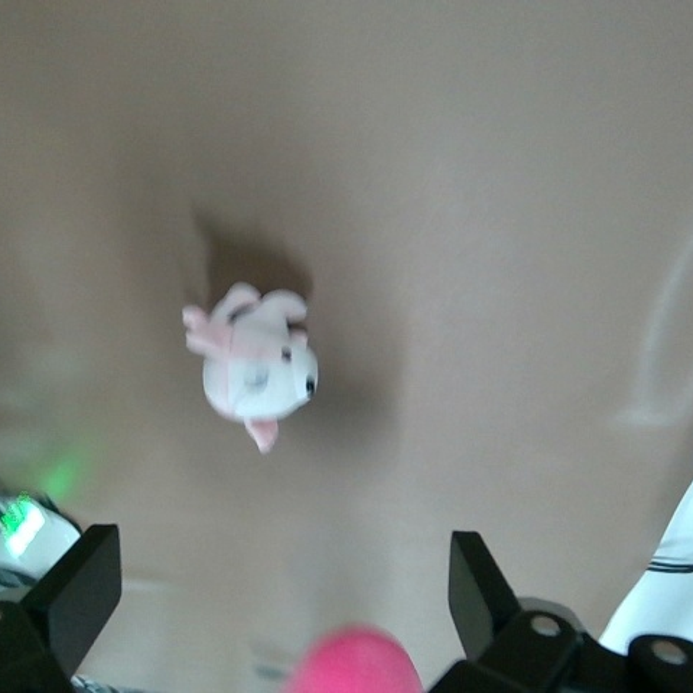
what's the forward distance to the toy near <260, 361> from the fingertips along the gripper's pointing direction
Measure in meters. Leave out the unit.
0.422

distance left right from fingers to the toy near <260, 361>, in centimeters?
left: 5.2

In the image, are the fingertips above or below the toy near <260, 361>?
below

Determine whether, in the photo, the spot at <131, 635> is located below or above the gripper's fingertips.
below

